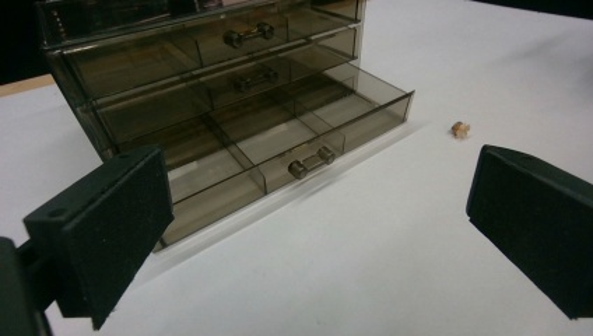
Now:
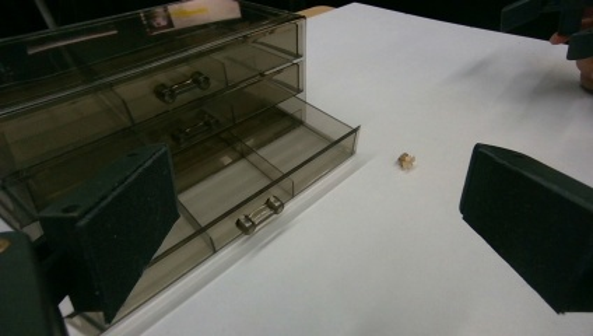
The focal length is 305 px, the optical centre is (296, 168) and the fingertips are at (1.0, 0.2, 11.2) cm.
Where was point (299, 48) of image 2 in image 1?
[359, 12]
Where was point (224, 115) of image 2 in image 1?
[282, 70]
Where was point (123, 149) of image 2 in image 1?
[188, 93]
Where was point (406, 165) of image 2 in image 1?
[459, 134]
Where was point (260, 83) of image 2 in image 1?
[318, 43]
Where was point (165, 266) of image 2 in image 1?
[220, 200]
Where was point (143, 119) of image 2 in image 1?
[210, 62]
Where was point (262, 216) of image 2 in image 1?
[314, 163]
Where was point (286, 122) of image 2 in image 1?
[337, 89]
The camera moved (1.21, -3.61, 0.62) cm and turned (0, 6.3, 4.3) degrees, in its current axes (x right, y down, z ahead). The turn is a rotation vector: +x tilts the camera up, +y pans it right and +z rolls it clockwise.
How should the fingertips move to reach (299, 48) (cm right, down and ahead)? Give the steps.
Same point in image 1: (359, 12)
Lens distortion: small
Without the rotation = (359, 12) rotated by (0, -6.3, -4.3) degrees = (313, 11)
Shift in y = 11 − 48 = -37 px
Pixels from centre = 11 − 168 = -157 px
Depth = (focal length × move down − pixels from centre × move ahead) ÷ shift = (305 × (-3.61) − (-157) × 0.62) ÷ (-37) = (-1101.05 − (-97.34)) ÷ (-37) = -1003.71 ÷ (-37) = 27.1 cm
Right of the camera = (x − centre x) × depth ÷ focal length = (299 − 296) × 27.1 ÷ 305 = 0.3 cm
Down from the camera = (y − centre y) × depth ÷ focal length = (48 − 168) × 27.1 ÷ 305 = -10.7 cm
From the fingertips = (right, down, depth) − fingertips = (0.3, -10.7, 27.1) − (1.0, 0.2, 11.2) = (-0.7, -10.9, 15.9) cm
Between the fingers? no
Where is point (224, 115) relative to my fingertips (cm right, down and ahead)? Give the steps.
Same point in image 1: (282, 70)
Lens distortion: small
Without the rotation = (282, 70) rotated by (0, -6.3, -4.3) degrees = (241, 71)
Shift in y = 71 − 115 = -44 px
Pixels from centre = 71 − 168 = -97 px
Depth = (focal length × move down − pixels from centre × move ahead) ÷ shift = (305 × (-3.61) − (-97) × 0.62) ÷ (-44) = (-1101.05 − (-60.14)) ÷ (-44) = -1040.91 ÷ (-44) = 23.7 cm
Right of the camera = (x − centre x) × depth ÷ focal length = (224 − 296) × 23.7 ÷ 305 = -5.6 cm
Down from the camera = (y − centre y) × depth ÷ focal length = (115 − 168) × 23.7 ÷ 305 = -4.1 cm
From the fingertips = (right, down, depth) − fingertips = (-5.6, -4.1, 23.7) − (1.0, 0.2, 11.2) = (-6.6, -4.3, 12.5) cm
Between the fingers? no
